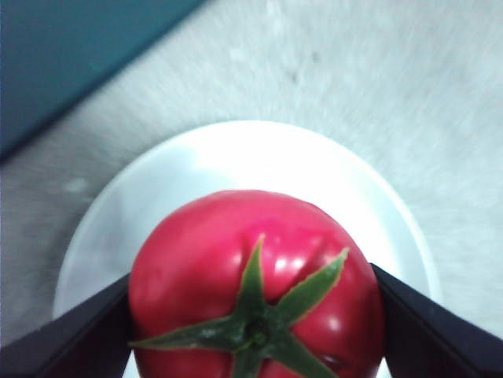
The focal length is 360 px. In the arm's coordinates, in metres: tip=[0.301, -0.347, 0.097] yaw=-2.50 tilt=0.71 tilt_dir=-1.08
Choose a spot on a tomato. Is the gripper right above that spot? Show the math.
Tomato: pixel (256, 276)
Where the gripper would land: (260, 275)
Error right in the picture ~ -0.005 m
Error up in the picture ~ -0.003 m
Picture right, in the arm's axes = (cos(yaw), sin(yaw)) = (cos(-2.50), sin(-2.50)) = (-0.801, -0.598)
Picture up, in the arm's axes = (-sin(yaw), cos(yaw)) = (0.598, -0.801)
Move = error right * picture right + error up * picture up = -0.005 * (-0.801, -0.598) + (-0.003) * (0.598, -0.801) = (0.002, 0.005) m
New position = tip + move = (0.301, -0.347) + (0.002, 0.005) = (0.303, -0.342) m
Length of the move = sqrt(0.002**2 + 0.005**2) = 0.005 m
Lined up (within 0.02 m)? 0.005 < 0.02, so yes
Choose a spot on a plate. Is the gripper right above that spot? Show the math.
Plate: pixel (156, 188)
Where the gripper would land: (260, 275)
Error right in the picture ~ -0.049 m
Error up in the picture ~ 0.054 m
Picture right, in the arm's axes = (cos(yaw), sin(yaw)) = (cos(-2.50), sin(-2.50)) = (-0.801, -0.598)
Picture up, in the arm's axes = (-sin(yaw), cos(yaw)) = (0.598, -0.801)
Move = error right * picture right + error up * picture up = -0.049 * (-0.801, -0.598) + 0.054 * (0.598, -0.801) = (0.072, -0.014) m
New position = tip + move = (0.301, -0.347) + (0.072, -0.014) = (0.373, -0.361) m
Length of the move = sqrt(0.072**2 + (-0.014)**2) = 0.073 m
Lined up (within 0.02 m)? 0.073 >= 0.02, so no
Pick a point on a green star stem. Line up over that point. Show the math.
Green star stem: pixel (256, 326)
Where the gripper would land: (260, 275)
Error right in the picture ~ -0.005 m
Error up in the picture ~ -0.016 m
Picture right, in the arm's axes = (cos(yaw), sin(yaw)) = (cos(-2.50), sin(-2.50)) = (-0.801, -0.598)
Picture up, in the arm's axes = (-sin(yaw), cos(yaw)) = (0.598, -0.801)
Move = error right * picture right + error up * picture up = -0.005 * (-0.801, -0.598) + (-0.016) * (0.598, -0.801) = (-0.006, 0.016) m
New position = tip + move = (0.301, -0.347) + (-0.006, 0.016) = (0.295, -0.331) m
Length of the move = sqrt((-0.006)**2 + 0.016**2) = 0.017 m
Lined up before moving (within 0.02 m)? 0.017 < 0.02, so yes
